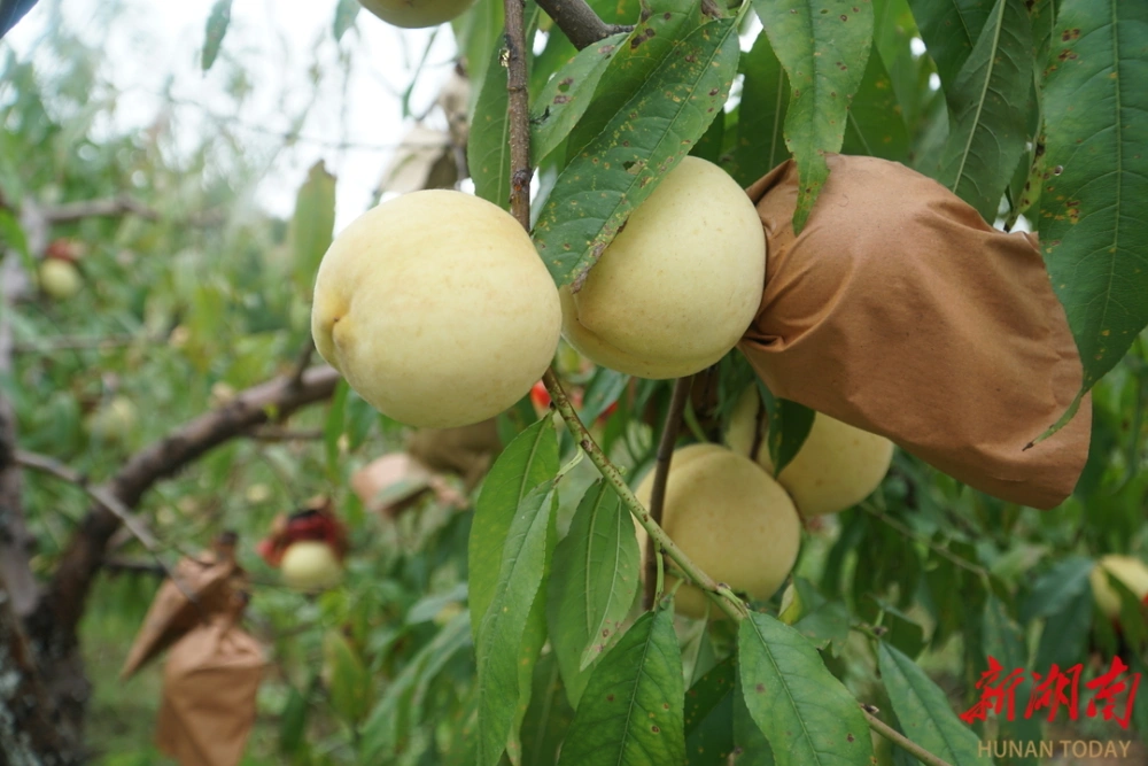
In this picture, how far from the camera is the crumpled paper bag at x=918, y=327? Answer in a sentence.
From the lens, the crumpled paper bag at x=918, y=327 is about 36.8 centimetres away.
what's the real distance the thin twig at x=636, y=505 to the crumpled paper bag at x=918, y=327
Answer in a sentence.
A string stretched from the thin twig at x=636, y=505 to the crumpled paper bag at x=918, y=327 would measure 10.3 centimetres.
In the real world, how wide is the green leaf at x=635, y=149? Answer in a sentence.
The true width of the green leaf at x=635, y=149 is 3.3 centimetres.
